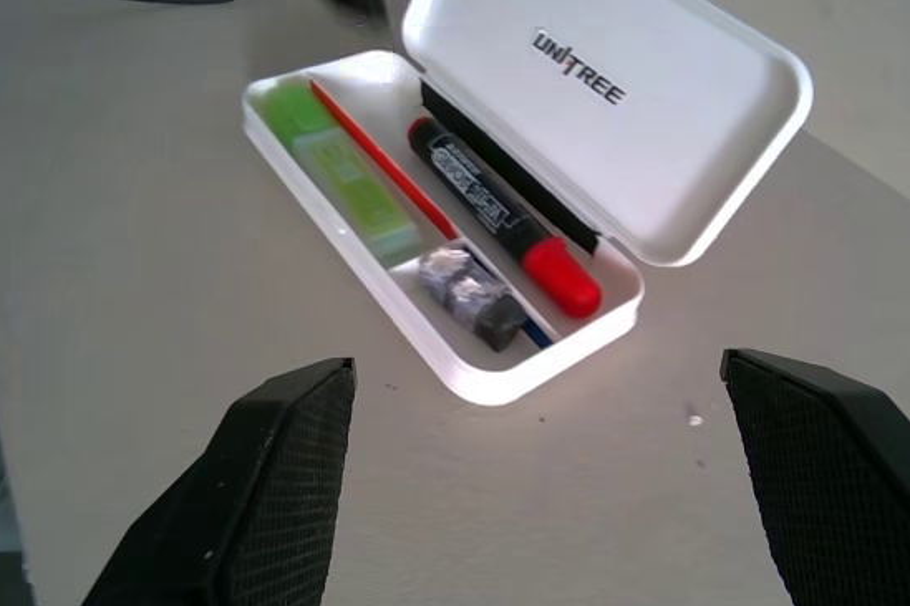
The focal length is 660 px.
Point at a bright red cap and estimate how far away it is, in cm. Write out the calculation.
Location: (549, 260)
Edge pixels: (547, 293), (580, 265)
Size in pixels = sqrt((580 - 547)**2 + (293 - 265)**2) = 43 px
Actual size ~ 1.7 cm
Depth = focal length * actual size / size in pixels = 660 * 1.7 / 43 = 26.1 cm
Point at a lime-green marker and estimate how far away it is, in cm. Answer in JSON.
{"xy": [302, 123], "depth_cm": 29.3}
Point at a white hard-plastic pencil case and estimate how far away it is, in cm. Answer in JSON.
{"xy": [655, 143], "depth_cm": 24.6}
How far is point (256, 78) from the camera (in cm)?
33.9
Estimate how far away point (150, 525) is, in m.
0.06
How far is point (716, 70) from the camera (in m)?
0.23
